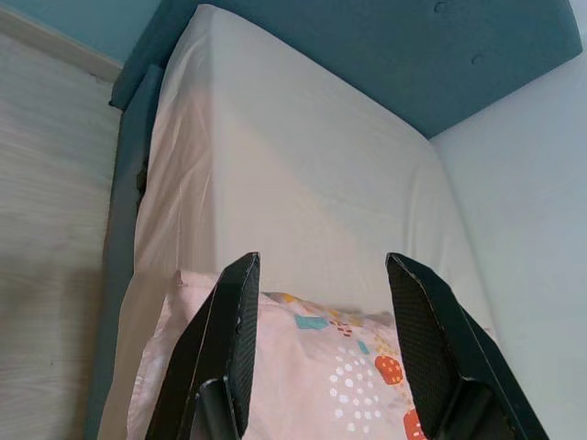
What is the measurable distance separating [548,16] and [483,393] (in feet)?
3.541

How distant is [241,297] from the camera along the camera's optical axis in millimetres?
85

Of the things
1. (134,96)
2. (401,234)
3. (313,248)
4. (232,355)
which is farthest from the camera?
(134,96)

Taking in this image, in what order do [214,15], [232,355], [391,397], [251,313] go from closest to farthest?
[232,355] < [251,313] < [391,397] < [214,15]

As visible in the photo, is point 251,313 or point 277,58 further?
point 277,58

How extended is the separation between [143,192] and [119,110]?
42.0 cm

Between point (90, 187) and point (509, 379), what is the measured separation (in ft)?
3.110

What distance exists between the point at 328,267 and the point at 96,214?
58.3cm

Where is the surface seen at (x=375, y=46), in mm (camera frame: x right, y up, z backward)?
(184, 407, -882)

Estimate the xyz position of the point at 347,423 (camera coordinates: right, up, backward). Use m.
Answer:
(0.039, -0.163, -0.293)

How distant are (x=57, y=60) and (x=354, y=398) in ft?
3.326

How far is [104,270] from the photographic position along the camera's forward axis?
0.808 meters

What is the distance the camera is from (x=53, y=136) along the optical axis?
0.833m

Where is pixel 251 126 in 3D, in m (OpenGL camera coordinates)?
(-0.074, 0.146, -0.594)

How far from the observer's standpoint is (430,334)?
0.269 ft

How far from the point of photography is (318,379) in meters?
0.303

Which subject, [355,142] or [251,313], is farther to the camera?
[355,142]

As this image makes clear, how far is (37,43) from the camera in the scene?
2.858 ft

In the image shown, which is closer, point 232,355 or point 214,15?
point 232,355

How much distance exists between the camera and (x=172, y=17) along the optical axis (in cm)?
75.9

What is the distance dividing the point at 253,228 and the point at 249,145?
144 mm

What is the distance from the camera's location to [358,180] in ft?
2.522

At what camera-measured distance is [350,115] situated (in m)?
0.851
